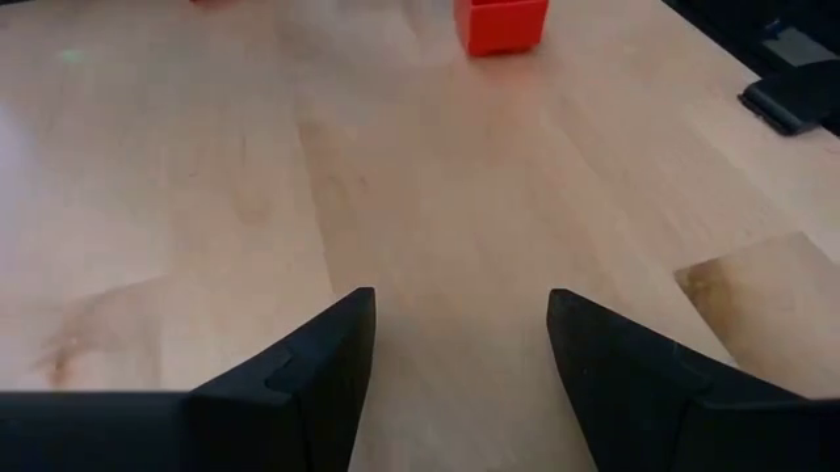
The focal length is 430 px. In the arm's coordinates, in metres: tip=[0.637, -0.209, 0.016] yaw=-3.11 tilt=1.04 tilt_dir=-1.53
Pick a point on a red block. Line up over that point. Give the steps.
Red block: pixel (500, 24)
Going straight down, the gripper lands at: (461, 324)
Gap right in the picture ~ 0.022 m
Gap up in the picture ~ 0.120 m
Picture right, in the arm's axes = (cos(yaw), sin(yaw)) = (cos(-3.11), sin(-3.11)) = (-1.000, -0.032)
Picture up, in the arm's axes = (-sin(yaw), cos(yaw)) = (0.032, -1.000)
Move = gap right * picture right + gap up * picture up = 0.022 * (-1.000, -0.032) + 0.120 * (0.032, -1.000) = (-0.018, -0.121) m
New position = tip + move = (0.637, -0.209) + (-0.018, -0.121) = (0.619, -0.330) m
Length of the move = sqrt((-0.018)**2 + (-0.121)**2) = 0.122 m
Lined up already (within 0.02 m)? 0.122 >= 0.02, so no
